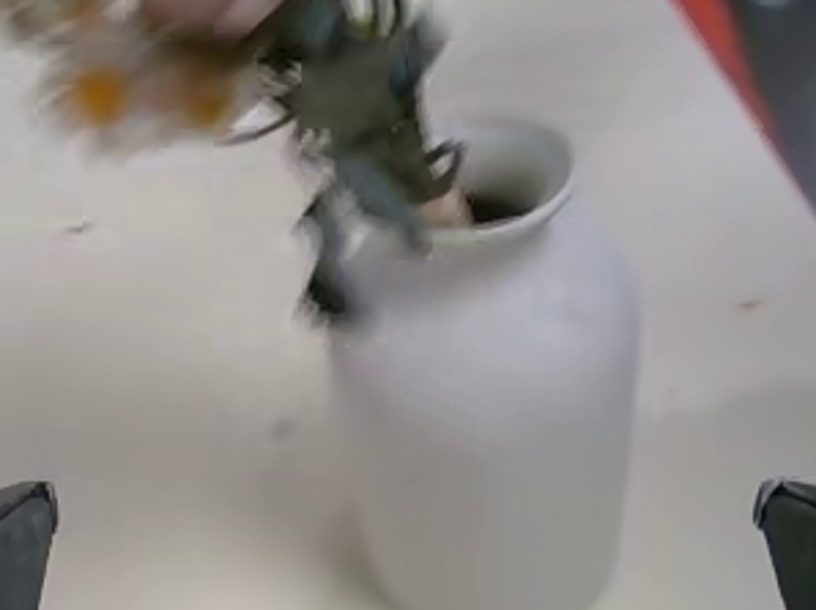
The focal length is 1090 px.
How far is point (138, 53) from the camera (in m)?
0.162
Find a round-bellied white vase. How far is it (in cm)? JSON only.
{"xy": [486, 354], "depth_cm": 23.5}
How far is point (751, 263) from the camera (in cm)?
38.4
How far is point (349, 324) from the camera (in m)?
0.235
